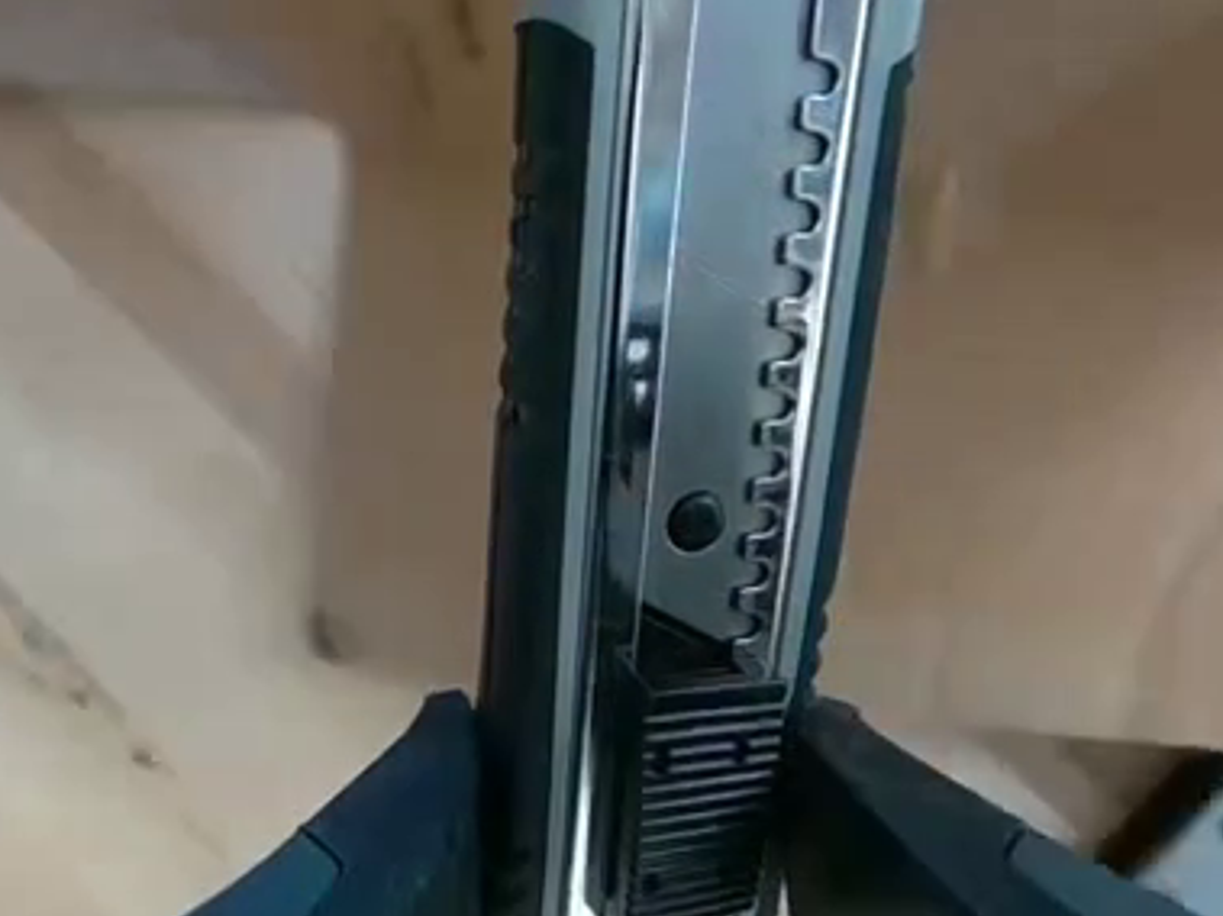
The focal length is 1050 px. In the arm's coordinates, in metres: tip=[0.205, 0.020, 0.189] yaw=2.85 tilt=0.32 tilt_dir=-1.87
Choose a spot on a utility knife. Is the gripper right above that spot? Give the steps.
Utility knife: pixel (685, 472)
Where the gripper would land: (647, 742)
Error right in the picture ≈ 0.001 m
Error up in the picture ≈ 0.027 m
Picture right, in the arm's axes = (cos(yaw), sin(yaw)) = (cos(2.85), sin(2.85)) = (-0.958, 0.287)
Picture up, in the arm's axes = (-sin(yaw), cos(yaw)) = (-0.287, -0.958)
Move = error right × picture right + error up × picture up = 0.001 × (-0.958, 0.287) + 0.027 × (-0.287, -0.958) = (-0.009, -0.026) m
Goal = tip + move = (0.205, 0.020) + (-0.009, -0.026) = (0.196, -0.006) m
Distance to move = √((-0.009)² + (-0.026)²) = 0.028 m
Lined up (within 0.02 m)? 0.028 ≥ 0.02, so no
